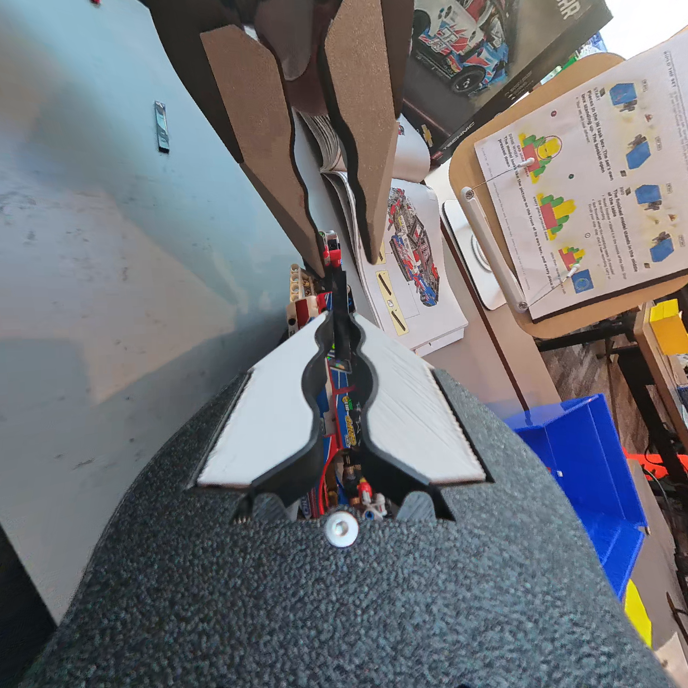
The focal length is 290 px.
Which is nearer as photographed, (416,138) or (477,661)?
(477,661)

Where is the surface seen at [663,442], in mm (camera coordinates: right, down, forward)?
(1589, 492, 1438)

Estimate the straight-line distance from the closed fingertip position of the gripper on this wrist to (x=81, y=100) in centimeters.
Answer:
27.9

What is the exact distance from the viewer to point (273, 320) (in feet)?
0.906

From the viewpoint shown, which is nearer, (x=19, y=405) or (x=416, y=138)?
(x=19, y=405)

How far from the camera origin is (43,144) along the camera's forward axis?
0.204m

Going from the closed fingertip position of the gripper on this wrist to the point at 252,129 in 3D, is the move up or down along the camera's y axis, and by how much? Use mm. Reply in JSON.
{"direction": "up", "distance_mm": 75}

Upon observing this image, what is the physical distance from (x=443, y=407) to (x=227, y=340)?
20.9cm

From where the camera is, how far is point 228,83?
4.42 inches

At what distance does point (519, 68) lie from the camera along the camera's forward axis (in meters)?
0.405

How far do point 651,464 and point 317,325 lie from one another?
12.239 ft

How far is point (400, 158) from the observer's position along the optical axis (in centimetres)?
40.3

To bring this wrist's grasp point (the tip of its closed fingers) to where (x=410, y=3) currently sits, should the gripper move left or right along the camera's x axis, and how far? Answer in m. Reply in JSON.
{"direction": "right", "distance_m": 0.026}

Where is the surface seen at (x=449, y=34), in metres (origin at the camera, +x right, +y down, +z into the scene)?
(0.167, -0.488, 0.456)

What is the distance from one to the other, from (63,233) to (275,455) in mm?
242

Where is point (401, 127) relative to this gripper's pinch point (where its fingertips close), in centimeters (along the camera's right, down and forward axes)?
(8.5, -30.4, 27.1)

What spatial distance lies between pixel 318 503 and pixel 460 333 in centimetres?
37.6

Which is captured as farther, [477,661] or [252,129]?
[252,129]

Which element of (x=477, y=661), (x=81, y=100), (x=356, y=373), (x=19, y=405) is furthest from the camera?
(x=81, y=100)

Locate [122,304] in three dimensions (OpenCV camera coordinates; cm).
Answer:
(-16.0, -2.8, 20.8)

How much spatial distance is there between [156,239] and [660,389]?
193.7cm

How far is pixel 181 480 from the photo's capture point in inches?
2.49

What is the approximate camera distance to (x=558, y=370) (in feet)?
8.204

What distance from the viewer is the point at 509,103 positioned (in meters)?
0.457

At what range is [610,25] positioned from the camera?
3907mm

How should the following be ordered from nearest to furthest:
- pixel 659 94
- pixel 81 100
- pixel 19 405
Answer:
pixel 19 405 < pixel 81 100 < pixel 659 94

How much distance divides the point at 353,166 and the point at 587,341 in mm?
2177
